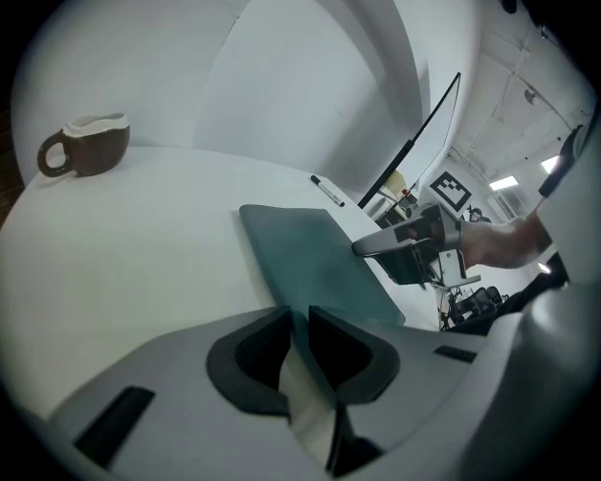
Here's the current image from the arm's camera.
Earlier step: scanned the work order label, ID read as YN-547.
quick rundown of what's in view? A mug, a flat teal item and a marker on a white table, plus gripper jaws, a second gripper with someone's arm behind it, and a black-and-white square tag in the background.
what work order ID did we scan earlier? The work order ID scanned earlier was YN-547.
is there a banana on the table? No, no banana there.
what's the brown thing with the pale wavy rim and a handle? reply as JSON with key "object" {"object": "mug"}
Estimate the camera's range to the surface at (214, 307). 94 millimetres
